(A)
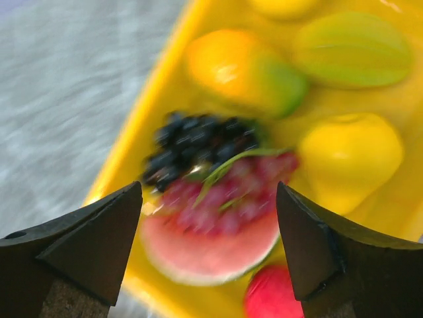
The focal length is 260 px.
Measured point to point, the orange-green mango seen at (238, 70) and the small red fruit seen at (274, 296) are 18.7 cm apart.
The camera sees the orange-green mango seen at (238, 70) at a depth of 21.2 cm.
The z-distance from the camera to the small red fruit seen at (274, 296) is 21.1 cm.
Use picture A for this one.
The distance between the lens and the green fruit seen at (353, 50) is 21.0 cm.
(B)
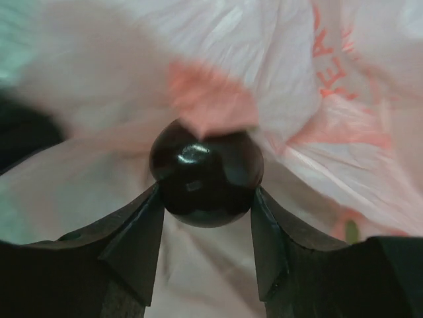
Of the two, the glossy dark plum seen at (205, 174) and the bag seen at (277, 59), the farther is the bag.
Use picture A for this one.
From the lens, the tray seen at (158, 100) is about 23.4 cm away.
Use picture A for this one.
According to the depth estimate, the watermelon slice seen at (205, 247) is 24.4 cm from the camera.
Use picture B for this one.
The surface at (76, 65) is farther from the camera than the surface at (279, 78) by 4.5 cm.
